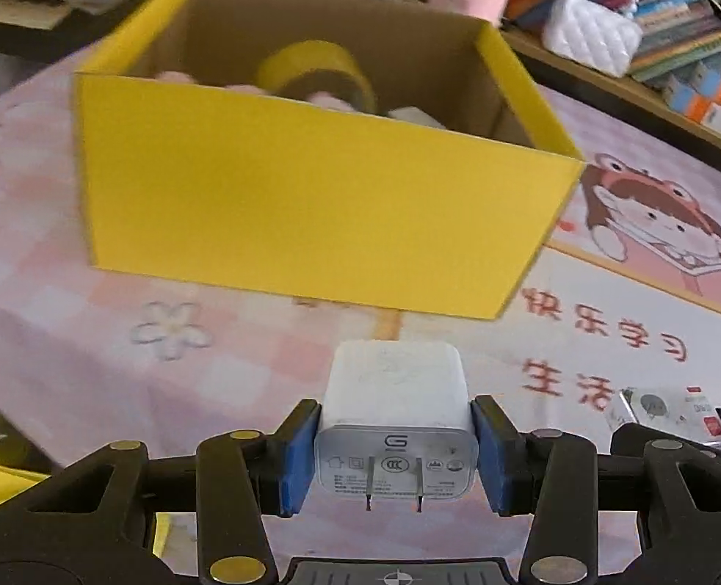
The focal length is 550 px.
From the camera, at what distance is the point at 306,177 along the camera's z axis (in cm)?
24.1

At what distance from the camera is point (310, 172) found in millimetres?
238

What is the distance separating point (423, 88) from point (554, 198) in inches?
8.28

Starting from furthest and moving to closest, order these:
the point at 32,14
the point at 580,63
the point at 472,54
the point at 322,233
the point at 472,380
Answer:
the point at 580,63, the point at 32,14, the point at 472,54, the point at 472,380, the point at 322,233

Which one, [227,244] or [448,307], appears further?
[448,307]

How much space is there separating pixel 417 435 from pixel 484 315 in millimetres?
202

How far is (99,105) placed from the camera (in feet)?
0.679

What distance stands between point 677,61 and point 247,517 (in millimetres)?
825

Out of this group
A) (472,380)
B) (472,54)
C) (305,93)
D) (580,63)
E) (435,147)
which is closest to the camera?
(435,147)

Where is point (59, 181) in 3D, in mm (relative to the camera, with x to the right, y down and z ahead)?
(-200, -71, 318)

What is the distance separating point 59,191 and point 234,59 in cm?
17.5

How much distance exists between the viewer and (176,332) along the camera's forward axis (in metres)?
0.264

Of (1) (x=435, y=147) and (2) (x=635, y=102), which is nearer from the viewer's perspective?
(1) (x=435, y=147)

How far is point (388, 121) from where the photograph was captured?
221 millimetres

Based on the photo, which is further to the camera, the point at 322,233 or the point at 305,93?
the point at 305,93

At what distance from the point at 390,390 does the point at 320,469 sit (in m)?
0.027

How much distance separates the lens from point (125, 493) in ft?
0.253

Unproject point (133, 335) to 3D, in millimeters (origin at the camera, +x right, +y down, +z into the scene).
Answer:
(-114, 22, 257)

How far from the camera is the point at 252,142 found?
0.739 feet

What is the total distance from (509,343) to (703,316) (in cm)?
20.4

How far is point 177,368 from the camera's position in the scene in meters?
0.251

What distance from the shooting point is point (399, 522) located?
22.5 centimetres

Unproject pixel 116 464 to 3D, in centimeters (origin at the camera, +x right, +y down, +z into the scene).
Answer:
(-4.3, 3.0, 8.7)
